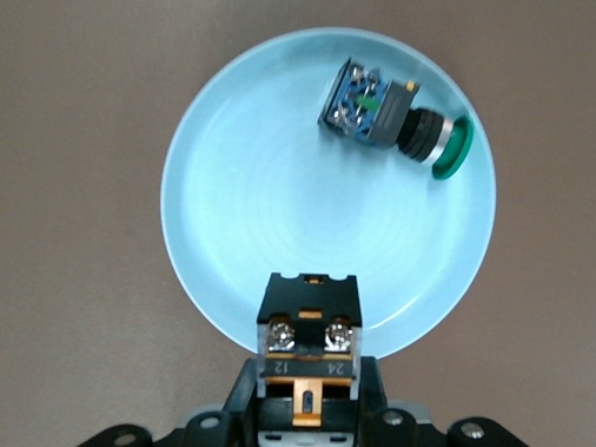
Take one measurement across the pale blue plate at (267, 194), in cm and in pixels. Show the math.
True size ~ 18.2 cm
Edge pixels: (163, 183), (495, 199)
Size in the image = sqrt((495 - 163)**2 + (199 - 183)**2) = 332 px
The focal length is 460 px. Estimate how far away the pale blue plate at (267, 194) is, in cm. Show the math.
Distance = focal length * true size / size in the image = 460 * 18.2 / 332 = 25.2 cm
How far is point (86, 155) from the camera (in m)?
0.23
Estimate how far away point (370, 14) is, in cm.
25.5
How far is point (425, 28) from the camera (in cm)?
26.3
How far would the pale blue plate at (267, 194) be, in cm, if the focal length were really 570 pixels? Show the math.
Distance = focal length * true size / size in the image = 570 * 18.2 / 332 = 31.2 cm
